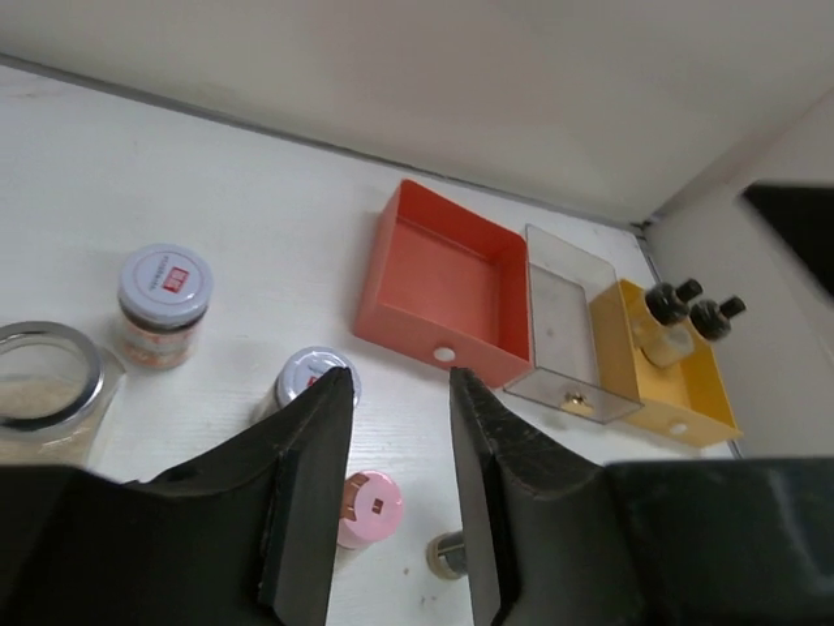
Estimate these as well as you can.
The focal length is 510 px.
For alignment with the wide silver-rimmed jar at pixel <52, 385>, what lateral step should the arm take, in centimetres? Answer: About 26cm to the left.
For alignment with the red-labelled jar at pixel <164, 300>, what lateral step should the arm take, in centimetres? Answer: About 17cm to the left.
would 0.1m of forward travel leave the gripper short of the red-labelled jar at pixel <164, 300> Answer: Yes
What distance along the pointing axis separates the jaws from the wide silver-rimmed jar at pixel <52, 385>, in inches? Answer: 4in in the pointing direction.
